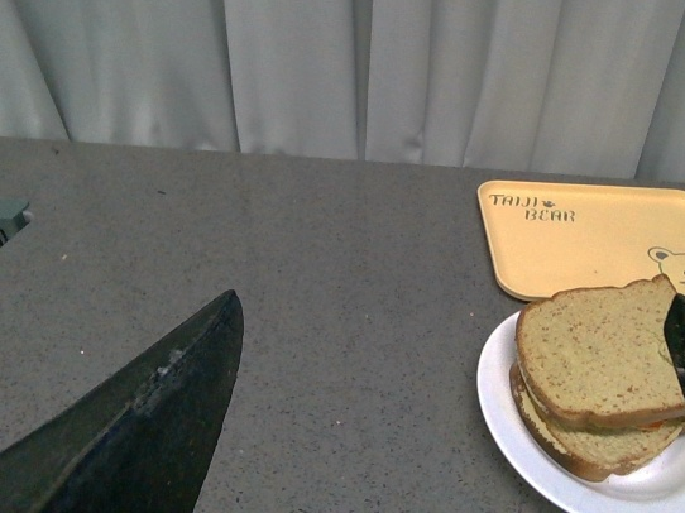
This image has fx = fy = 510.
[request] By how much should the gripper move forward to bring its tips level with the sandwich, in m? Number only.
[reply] 0.161
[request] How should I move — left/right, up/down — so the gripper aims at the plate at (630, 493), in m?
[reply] 0.144 to the right, then 0.261 down
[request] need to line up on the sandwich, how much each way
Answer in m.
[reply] 0.124 to the right, then 0.209 down
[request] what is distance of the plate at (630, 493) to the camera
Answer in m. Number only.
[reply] 0.337
